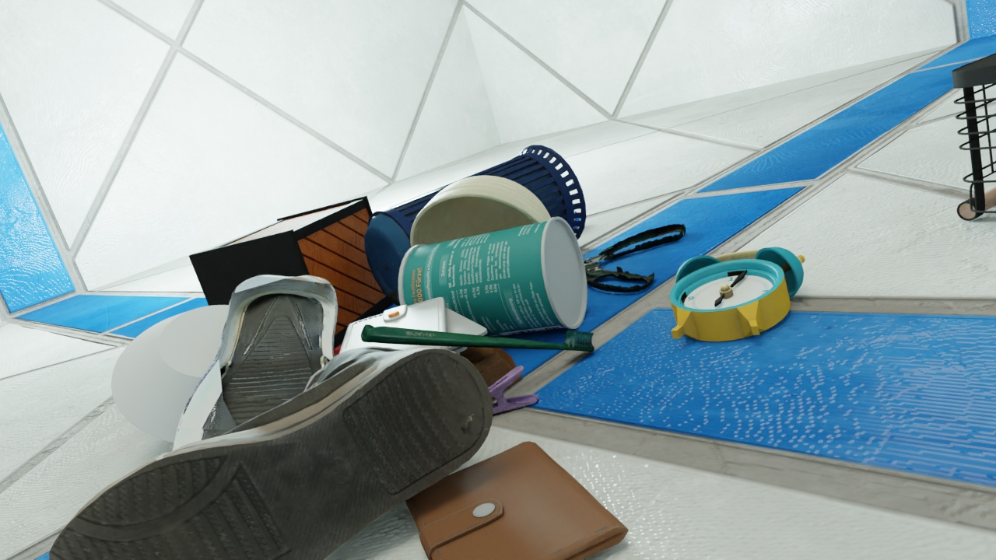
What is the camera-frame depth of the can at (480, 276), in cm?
65.5
